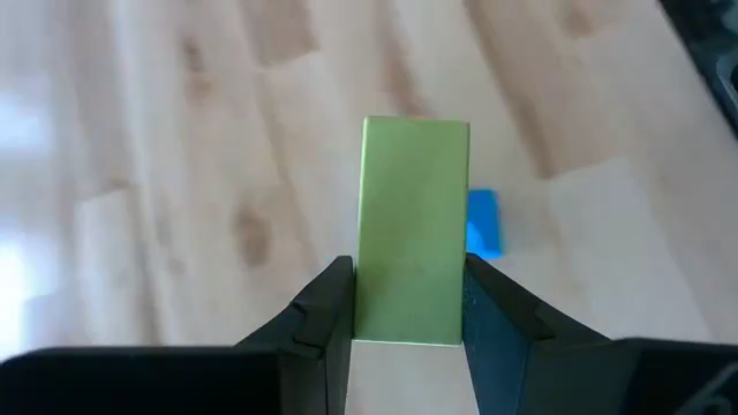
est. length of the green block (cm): 6
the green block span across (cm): 3
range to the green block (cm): 10
